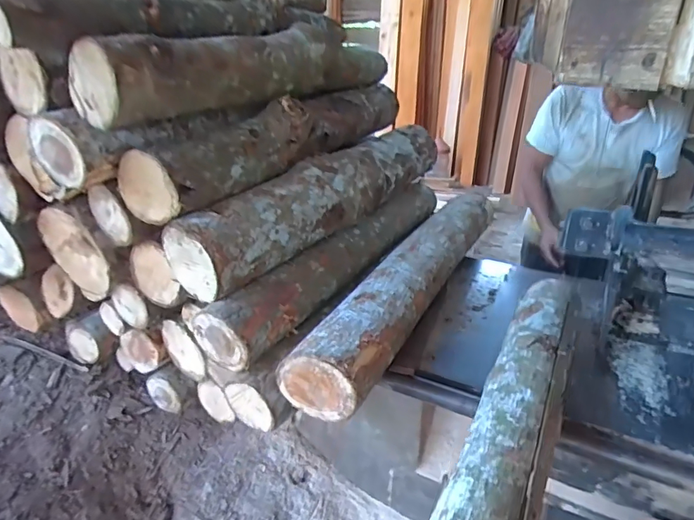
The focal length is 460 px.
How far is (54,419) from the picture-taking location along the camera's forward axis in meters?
1.403

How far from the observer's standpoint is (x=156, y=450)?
1.448m

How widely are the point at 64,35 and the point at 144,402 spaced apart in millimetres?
1141

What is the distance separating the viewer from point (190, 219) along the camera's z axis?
1.005 m

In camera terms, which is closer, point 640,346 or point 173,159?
point 173,159

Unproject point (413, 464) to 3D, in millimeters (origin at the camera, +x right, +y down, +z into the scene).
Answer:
(187, 576, 1285)

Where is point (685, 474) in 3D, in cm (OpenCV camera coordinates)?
(61.1, 38.8, 82.3)

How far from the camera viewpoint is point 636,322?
1181 mm

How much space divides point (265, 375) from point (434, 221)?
0.789 m

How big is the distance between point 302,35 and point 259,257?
0.631m

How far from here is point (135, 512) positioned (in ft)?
4.366

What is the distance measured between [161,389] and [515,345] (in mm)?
1088

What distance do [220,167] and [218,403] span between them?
2.314 ft

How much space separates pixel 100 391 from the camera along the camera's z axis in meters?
1.524

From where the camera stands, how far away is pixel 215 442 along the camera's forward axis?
1.480 metres

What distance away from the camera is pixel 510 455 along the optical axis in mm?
704

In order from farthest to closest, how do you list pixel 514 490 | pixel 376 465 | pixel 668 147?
pixel 668 147 → pixel 376 465 → pixel 514 490

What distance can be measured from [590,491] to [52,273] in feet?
5.223

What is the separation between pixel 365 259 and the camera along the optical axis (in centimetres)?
135.7

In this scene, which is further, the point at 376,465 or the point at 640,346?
the point at 376,465

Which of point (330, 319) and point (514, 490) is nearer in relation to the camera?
point (514, 490)

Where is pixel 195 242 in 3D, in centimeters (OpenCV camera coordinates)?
(-31.9, -3.7, 96.0)

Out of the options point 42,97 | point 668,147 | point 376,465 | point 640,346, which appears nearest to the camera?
point 42,97
